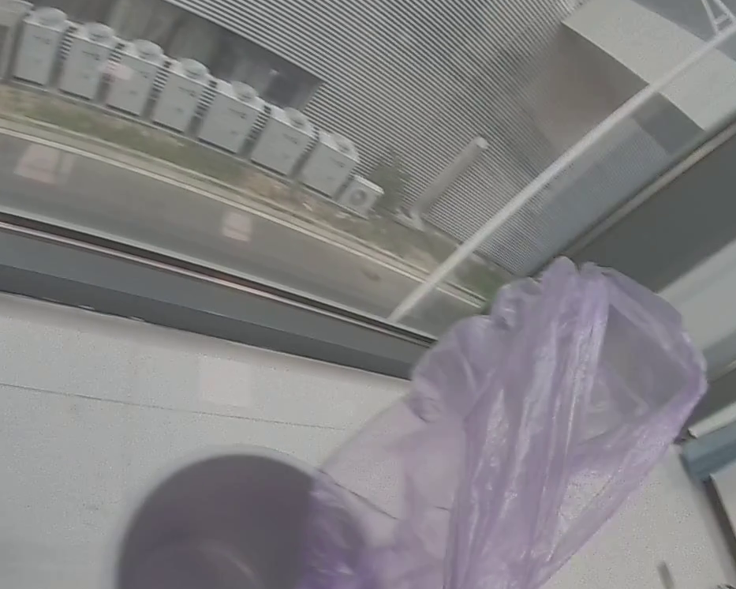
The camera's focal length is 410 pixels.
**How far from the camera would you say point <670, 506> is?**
~54.5 in

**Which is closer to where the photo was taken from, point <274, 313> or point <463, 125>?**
point <463, 125>

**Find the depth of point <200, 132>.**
~20.2 in

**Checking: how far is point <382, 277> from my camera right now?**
~29.9 in

